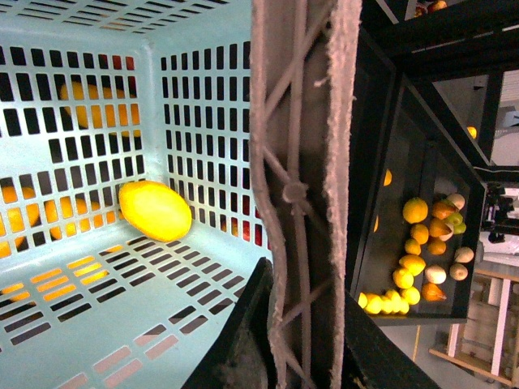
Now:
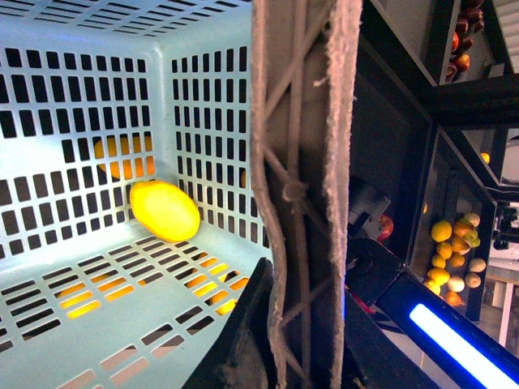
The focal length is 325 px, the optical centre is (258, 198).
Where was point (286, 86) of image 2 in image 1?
moved
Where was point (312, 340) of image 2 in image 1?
on the gripper
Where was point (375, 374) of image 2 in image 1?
on the gripper
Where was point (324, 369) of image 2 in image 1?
on the gripper
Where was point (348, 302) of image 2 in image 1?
on the gripper
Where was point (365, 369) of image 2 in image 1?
on the gripper
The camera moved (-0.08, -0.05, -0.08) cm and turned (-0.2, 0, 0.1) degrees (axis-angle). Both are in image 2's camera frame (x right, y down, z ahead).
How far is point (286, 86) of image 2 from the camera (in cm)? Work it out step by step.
Match in image 1: it moved, so can't triangulate
Depth by eye ~ 6.9 cm
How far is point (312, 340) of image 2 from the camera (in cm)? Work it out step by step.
Match in image 1: it moves with the camera, so can't triangulate
Depth by eye ~ 7.0 cm
